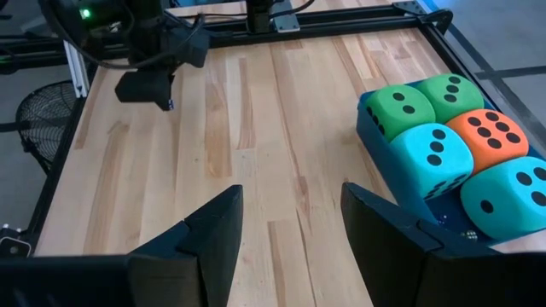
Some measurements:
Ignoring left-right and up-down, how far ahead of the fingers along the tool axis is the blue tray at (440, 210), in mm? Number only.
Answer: 233
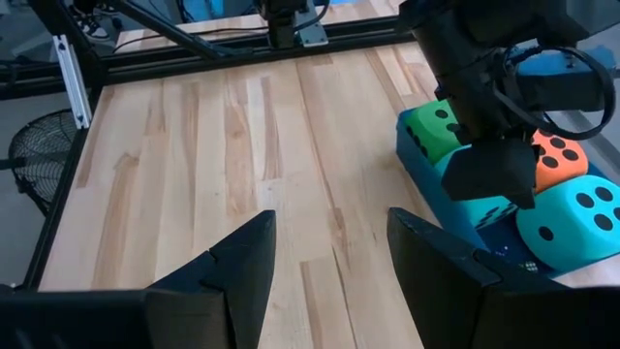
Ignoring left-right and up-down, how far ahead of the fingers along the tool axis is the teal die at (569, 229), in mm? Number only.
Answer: 185
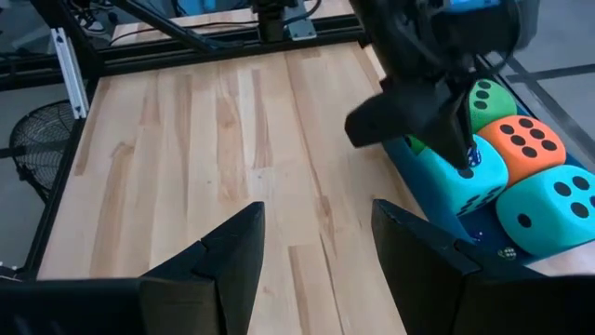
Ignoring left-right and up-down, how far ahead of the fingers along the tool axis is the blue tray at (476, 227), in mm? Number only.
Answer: 236
